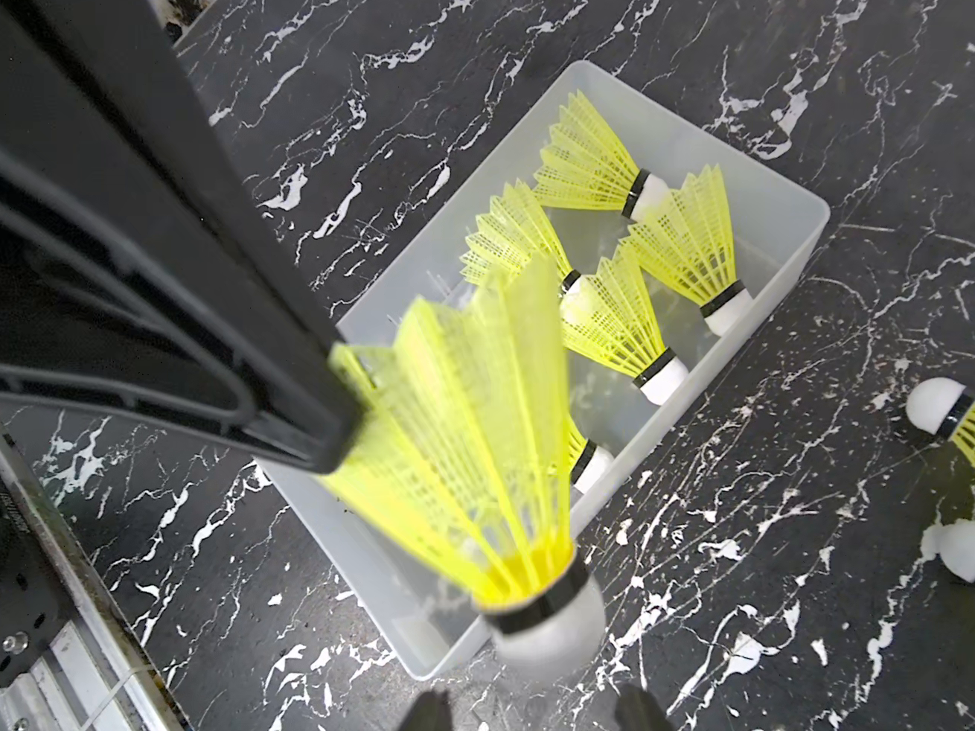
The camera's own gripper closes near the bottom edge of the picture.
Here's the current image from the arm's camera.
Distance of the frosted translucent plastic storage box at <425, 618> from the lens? 0.290 metres
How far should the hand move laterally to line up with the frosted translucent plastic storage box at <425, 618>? left by 0.066 metres
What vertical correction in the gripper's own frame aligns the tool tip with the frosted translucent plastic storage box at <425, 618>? down by 0.132 metres
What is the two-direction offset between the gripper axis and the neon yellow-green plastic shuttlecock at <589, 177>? right by 0.028 metres; up by 0.081 metres
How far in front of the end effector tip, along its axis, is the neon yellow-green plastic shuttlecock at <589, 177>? 0.260 metres
